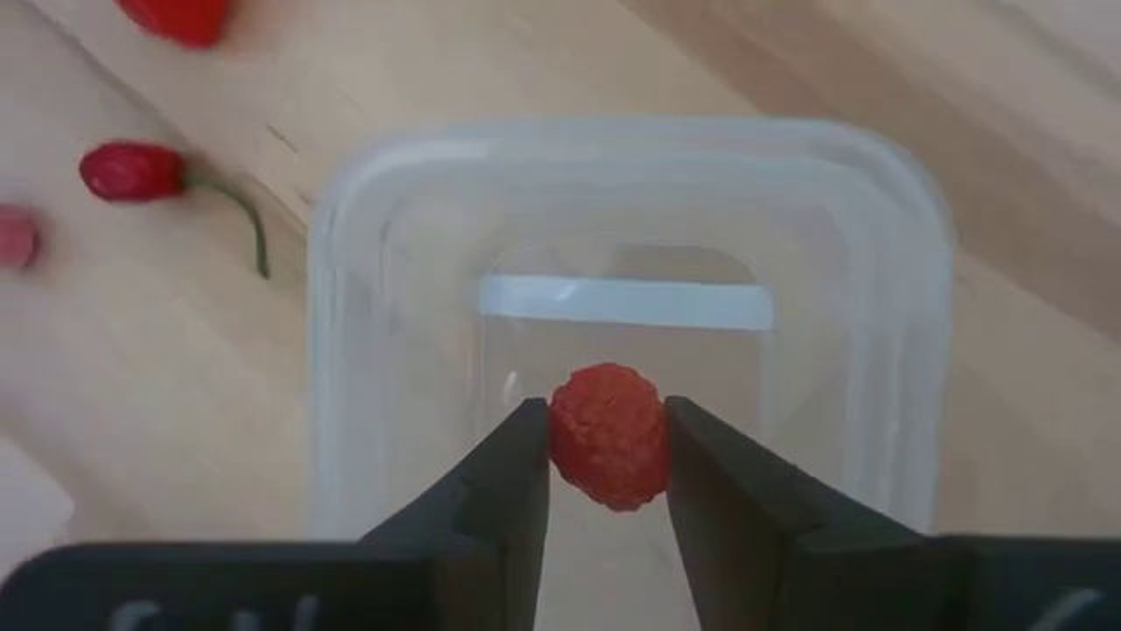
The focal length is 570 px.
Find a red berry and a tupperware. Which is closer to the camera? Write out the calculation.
Red berry: pixel (608, 435), depth: about 9.9 cm
Tupperware: pixel (631, 316), depth: about 16.2 cm
Depths: 9.9 < 16.2
Answer: red berry
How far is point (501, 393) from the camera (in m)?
0.17
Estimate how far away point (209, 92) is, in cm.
18.2
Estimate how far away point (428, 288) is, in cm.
17.4
